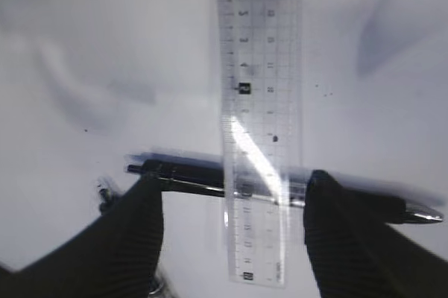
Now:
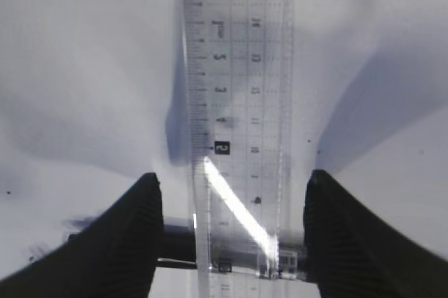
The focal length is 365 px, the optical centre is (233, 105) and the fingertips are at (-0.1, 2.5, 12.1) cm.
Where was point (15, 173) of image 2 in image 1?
[91, 112]
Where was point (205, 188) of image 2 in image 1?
[231, 122]
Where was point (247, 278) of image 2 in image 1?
[265, 203]
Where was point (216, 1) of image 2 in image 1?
out of view
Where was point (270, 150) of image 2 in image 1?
[282, 90]
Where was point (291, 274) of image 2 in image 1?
[301, 201]
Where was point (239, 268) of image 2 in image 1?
[258, 195]
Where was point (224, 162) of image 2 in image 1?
[245, 101]
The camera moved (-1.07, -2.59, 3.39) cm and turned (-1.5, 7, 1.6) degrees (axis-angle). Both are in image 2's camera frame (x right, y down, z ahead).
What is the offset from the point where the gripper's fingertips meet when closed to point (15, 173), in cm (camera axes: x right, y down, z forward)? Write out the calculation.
Same point in image 1: (91, 112)
Lens distortion: small
Without the rotation = (91, 112) rotated by (1.5, -7, -1.6) degrees = (37, 107)
Disparity in y = 107 - 173 = -66 px
Pixels from centre = 107 - 105 = 2 px
Depth = (focal length × move down - pixels from centre × move ahead) / disparity = (365 × (-2.59) - 2 × 3.39) / (-66) = (-945.35 - 6.78) / (-66) = -952.13 / (-66) = 14.4 cm
Right of the camera = (x - centre x) × depth / focal length = (15 - 233) × 14.4 / 365 = -8.6 cm
Down from the camera = (y - centre y) × depth / focal length = (173 - 105) × 14.4 / 365 = 2.7 cm
From the fingertips = (right, down, depth) - fingertips = (-8.6, 2.7, 14.4) - (-0.1, 2.5, 12.1) = (-8.5, 0.2, 2.3) cm
Would the fingertips close on that exact spot? no
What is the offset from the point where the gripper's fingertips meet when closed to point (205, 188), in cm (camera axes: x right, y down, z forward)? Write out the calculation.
Same point in image 1: (231, 122)
Lens distortion: small
Without the rotation = (231, 122) rotated by (1.5, -7, -1.6) degrees = (187, 113)
Disparity in y = 113 - 188 = -75 px
Pixels from centre = 113 - 105 = 8 px
Depth = (focal length × move down - pixels from centre × move ahead) / disparity = (365 × (-2.59) - 8 × 3.39) / (-75) = (-945.35 - 27.12) / (-75) = -972.47 / (-75) = 13.0 cm
Right of the camera = (x - centre x) × depth / focal length = (205 - 233) × 13.0 / 365 = -1.0 cm
Down from the camera = (y - centre y) × depth / focal length = (188 - 105) × 13.0 / 365 = 3.0 cm
From the fingertips = (right, down, depth) - fingertips = (-1.0, 3.0, 13.0) - (-0.1, 2.5, 12.1) = (-0.9, 0.5, 0.9) cm
Would the fingertips close on that exact spot? maybe
